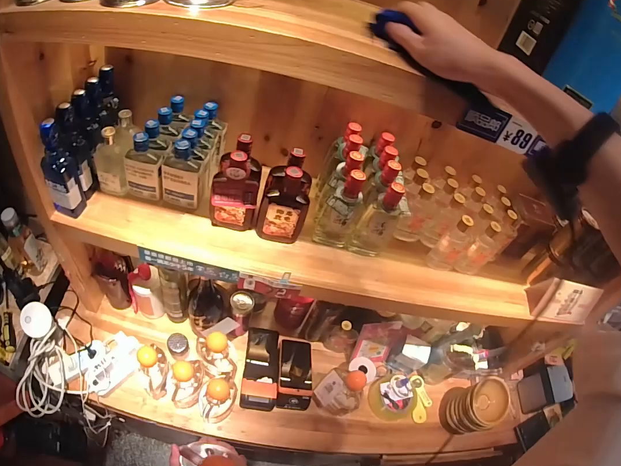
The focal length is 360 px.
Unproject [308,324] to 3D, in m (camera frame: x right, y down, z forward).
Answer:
(-0.004, 0.228, 0.868)

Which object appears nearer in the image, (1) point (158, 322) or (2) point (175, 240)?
(2) point (175, 240)

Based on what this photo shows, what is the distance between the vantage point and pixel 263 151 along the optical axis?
0.695 meters

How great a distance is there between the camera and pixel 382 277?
2.001ft

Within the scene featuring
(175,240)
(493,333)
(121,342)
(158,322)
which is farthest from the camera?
(493,333)

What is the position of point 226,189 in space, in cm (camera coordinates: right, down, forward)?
(-12.7, -6.6, 52.3)

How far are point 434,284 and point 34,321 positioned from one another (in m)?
0.873

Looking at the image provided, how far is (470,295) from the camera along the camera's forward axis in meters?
0.638

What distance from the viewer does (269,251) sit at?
612 mm

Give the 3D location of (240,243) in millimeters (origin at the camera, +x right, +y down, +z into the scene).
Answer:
(-119, 19, 595)

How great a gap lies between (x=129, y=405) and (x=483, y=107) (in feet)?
2.891

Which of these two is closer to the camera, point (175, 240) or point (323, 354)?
point (175, 240)

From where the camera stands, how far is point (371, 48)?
0.309 m

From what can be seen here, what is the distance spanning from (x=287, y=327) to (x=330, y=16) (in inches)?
29.43

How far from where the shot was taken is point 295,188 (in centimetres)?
52.0

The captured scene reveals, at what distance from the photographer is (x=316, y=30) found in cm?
30.7

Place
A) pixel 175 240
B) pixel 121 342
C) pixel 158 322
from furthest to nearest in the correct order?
pixel 158 322 → pixel 121 342 → pixel 175 240

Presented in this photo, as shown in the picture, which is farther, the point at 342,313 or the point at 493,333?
the point at 493,333

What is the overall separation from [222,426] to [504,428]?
81.1 cm

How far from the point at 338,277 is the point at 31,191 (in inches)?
21.02

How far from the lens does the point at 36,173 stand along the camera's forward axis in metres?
0.427

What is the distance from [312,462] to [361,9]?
1.713 metres

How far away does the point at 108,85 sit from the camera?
53.4 cm
